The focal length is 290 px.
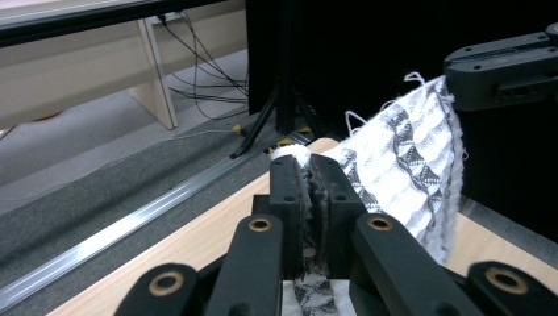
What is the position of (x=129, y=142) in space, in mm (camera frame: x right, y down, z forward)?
(-831, -81, 1593)

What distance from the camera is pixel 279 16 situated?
1.168 meters

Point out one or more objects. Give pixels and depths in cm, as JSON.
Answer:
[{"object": "cloth", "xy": [402, 165], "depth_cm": 10.5}]

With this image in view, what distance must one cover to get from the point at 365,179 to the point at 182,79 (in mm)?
2175

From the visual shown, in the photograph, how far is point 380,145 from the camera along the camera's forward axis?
10.9 centimetres

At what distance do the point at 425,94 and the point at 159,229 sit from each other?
122.5 centimetres

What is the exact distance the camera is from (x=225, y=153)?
1.531 m

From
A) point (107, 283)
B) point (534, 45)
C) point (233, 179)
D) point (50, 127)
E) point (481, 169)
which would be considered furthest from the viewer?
point (50, 127)

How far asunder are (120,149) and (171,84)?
66.9cm

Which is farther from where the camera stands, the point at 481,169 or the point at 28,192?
the point at 28,192

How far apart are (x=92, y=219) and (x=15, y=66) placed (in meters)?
0.663

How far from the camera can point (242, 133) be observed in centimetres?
164.5

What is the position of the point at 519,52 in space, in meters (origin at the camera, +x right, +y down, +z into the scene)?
(0.106, -0.046, 0.124)

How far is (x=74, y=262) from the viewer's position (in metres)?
1.046

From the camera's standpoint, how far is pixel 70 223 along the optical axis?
1196 millimetres

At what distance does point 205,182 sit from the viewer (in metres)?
1.364

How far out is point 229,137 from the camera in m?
1.631

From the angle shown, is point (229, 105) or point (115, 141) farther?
point (229, 105)
